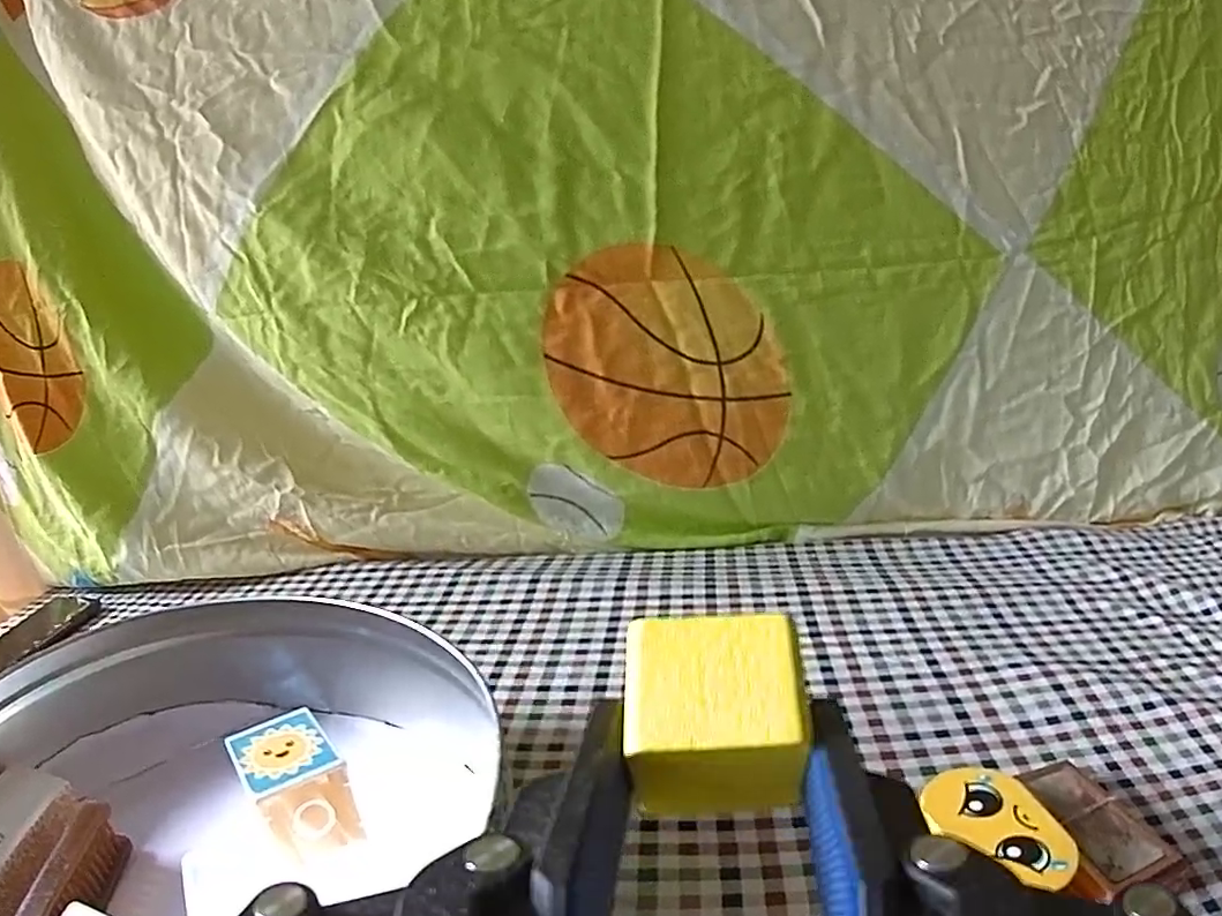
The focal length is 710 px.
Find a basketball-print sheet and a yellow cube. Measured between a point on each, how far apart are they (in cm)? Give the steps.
Basketball-print sheet: pixel (424, 151), depth ≈ 35.1 cm
Yellow cube: pixel (719, 729), depth ≈ 10.4 cm
Difference in the image plane ≈ 31.6 cm
Depth difference = 35.1 - 10.4 = 24.7 cm
Distance = sqrt(difference in the image plane^2 + depth difference^2) = sqrt(31.6^2 + 24.7^2) = 40.1 cm
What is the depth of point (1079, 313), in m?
0.445
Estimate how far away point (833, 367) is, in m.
0.440
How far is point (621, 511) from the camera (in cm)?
47.4
